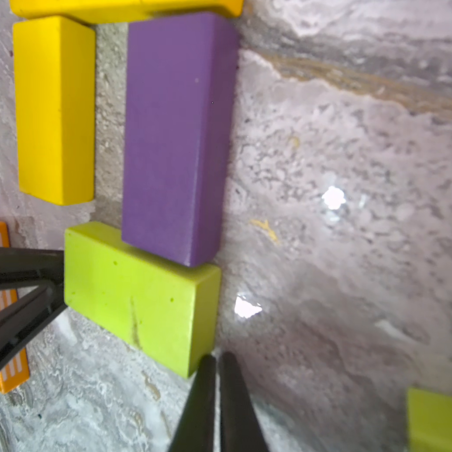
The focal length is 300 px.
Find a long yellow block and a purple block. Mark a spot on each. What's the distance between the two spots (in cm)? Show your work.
Long yellow block: at (53, 42), depth ≈ 9.9 cm
Purple block: at (181, 50), depth ≈ 7.4 cm
Difference in the image plane ≈ 4.8 cm
Depth difference = 9.9 − 7.4 = 2.5 cm
Distance = √(difference in the image plane² + depth difference²) = √(4.8² + 2.5²) = 5.4 cm
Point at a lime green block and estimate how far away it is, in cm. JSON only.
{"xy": [151, 299], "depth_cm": 9.1}
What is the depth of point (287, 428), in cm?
9.0
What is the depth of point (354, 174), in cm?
7.1
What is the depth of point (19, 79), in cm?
11.2
